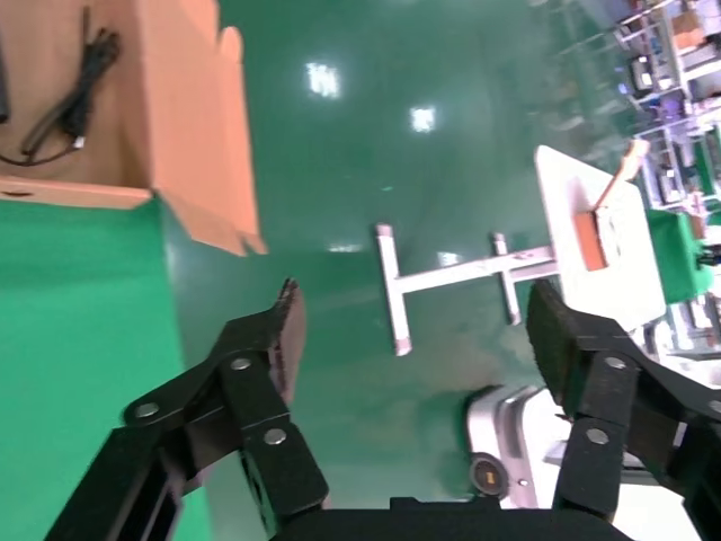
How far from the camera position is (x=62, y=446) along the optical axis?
387mm

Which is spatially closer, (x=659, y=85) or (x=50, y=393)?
(x=50, y=393)

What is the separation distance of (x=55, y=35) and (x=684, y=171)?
548.0 cm

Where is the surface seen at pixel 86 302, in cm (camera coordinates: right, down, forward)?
(-22.7, 2.7, 41.7)

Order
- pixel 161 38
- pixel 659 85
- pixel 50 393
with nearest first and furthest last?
pixel 50 393 < pixel 161 38 < pixel 659 85

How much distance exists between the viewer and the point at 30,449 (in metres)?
0.37

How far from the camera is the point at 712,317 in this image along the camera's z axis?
400.0cm

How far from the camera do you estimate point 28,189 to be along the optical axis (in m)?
0.38

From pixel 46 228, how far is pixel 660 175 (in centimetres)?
545.4

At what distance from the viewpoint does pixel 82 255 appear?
42.3 cm

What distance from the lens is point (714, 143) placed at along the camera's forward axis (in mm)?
4524

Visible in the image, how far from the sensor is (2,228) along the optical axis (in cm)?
38.5

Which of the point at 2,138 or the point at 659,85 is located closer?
the point at 2,138

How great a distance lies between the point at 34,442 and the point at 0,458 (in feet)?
0.07

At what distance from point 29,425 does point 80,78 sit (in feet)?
0.96

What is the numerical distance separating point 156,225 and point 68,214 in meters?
0.07

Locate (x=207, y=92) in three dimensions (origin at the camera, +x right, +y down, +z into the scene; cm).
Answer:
(-18.3, -21.3, 60.1)

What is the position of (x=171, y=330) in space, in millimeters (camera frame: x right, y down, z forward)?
(-176, 57, 468)

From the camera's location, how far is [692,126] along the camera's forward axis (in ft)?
15.31

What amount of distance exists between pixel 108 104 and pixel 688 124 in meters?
5.63

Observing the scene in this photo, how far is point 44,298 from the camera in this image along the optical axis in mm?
397

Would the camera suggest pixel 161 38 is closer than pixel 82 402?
No

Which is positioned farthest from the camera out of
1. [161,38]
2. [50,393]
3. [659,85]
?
[659,85]
